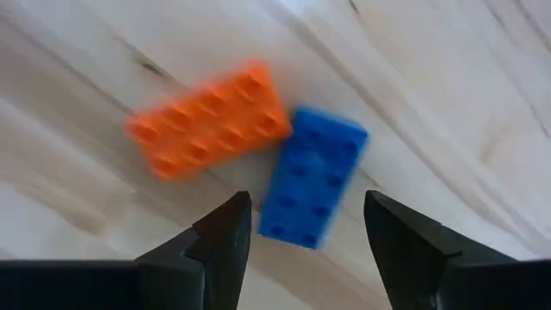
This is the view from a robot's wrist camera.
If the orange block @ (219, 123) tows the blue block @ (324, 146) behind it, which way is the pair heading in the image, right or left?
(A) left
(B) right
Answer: A
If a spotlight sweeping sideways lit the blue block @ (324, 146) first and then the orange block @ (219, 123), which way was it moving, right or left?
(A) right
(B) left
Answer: B
